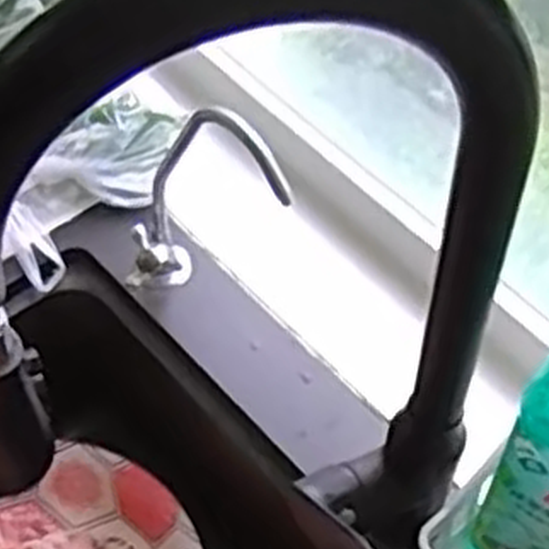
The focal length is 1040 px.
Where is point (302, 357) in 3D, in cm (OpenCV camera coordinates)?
(2.0, 5.9, 73.6)

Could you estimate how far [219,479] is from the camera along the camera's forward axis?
0.91 metres

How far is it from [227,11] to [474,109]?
0.12 metres

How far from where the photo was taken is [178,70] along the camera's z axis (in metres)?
0.78

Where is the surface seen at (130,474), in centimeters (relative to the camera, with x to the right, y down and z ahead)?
(-11.3, 15.6, 79.6)

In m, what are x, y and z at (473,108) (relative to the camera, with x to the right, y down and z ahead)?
(0.069, -0.057, 0.378)

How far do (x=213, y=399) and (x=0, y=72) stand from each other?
0.47 metres

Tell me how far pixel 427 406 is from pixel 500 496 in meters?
0.06

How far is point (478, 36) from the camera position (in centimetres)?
35.1

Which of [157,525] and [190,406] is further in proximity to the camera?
[190,406]

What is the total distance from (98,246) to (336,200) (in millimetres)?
205

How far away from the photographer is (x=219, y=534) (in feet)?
3.03

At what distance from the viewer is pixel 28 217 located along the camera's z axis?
2.580ft

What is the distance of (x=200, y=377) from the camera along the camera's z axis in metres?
0.74

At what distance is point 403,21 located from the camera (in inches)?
13.25

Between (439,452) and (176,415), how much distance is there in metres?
0.39

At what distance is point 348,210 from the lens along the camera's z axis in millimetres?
878

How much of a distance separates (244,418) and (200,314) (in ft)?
0.28

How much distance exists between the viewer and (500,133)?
388 millimetres
